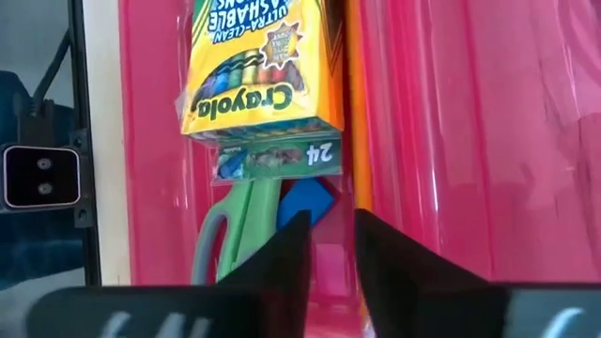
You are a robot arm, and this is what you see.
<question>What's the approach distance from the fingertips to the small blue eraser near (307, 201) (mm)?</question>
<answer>30 mm</answer>
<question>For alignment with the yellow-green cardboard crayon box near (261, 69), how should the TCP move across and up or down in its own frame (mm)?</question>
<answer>28 mm to the left / 50 mm up</answer>
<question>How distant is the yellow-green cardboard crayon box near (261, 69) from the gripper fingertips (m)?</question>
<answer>0.064 m</answer>
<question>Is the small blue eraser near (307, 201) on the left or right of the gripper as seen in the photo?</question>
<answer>left</answer>
